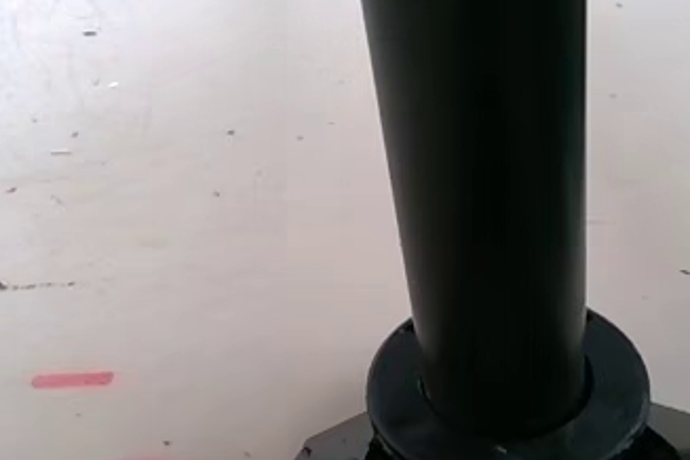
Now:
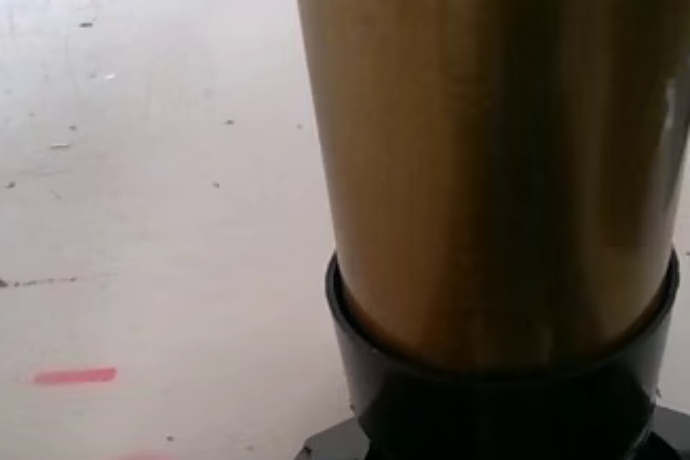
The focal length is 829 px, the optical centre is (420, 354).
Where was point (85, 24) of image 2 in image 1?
[88, 32]
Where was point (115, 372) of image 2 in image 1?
[111, 376]
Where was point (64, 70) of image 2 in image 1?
[67, 77]
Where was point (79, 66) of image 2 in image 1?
[81, 73]
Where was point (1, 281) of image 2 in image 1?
[0, 284]
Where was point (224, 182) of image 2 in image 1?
[225, 191]
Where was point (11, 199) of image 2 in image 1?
[12, 203]
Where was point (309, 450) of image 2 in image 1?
on the gripper
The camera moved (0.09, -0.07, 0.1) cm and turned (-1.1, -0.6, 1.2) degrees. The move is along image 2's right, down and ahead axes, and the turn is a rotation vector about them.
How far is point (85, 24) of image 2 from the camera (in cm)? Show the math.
Match in image 1: (88, 32)
Lens distortion: small
Without the rotation = (88, 32) rotated by (1.1, 0.6, -1.2) degrees = (89, 22)
Parallax in x = 89 − 85 = 4 px, too small to triangulate
Depth ≈ 20.3 cm
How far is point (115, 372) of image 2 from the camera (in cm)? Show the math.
Match in image 1: (111, 376)
Lens distortion: small
Without the rotation = (111, 376) rotated by (1.1, 0.6, -1.2) degrees = (121, 366)
Parallax in x = 121 − 115 = 6 px, too small to triangulate
Depth ≈ 12.1 cm
